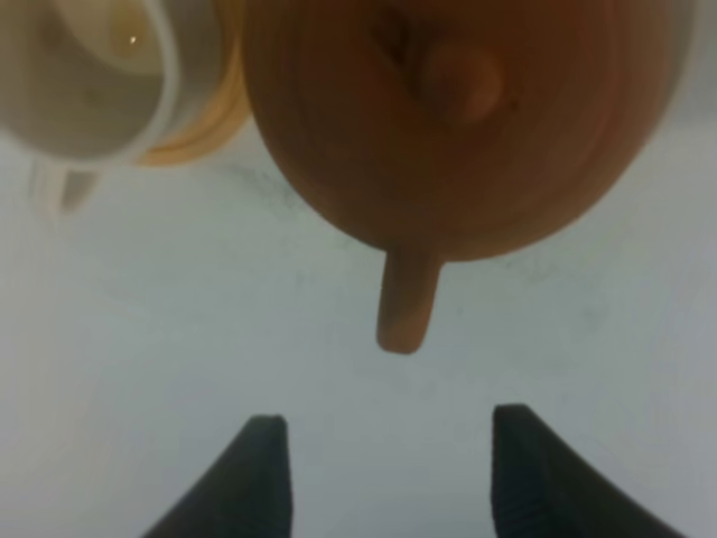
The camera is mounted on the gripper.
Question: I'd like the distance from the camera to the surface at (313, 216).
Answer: around 22cm

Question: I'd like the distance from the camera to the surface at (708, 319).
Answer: around 21cm

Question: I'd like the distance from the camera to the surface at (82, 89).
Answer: around 20cm

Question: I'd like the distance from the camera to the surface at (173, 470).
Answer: around 28cm

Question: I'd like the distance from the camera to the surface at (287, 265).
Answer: around 23cm

